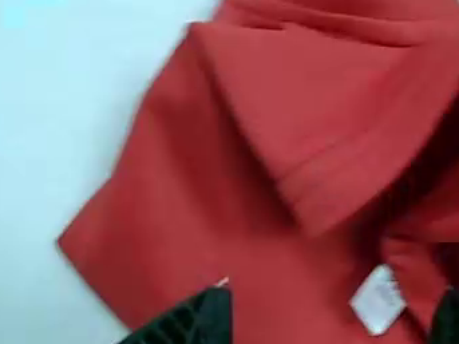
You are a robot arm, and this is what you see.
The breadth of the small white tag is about 1.7 centimetres.
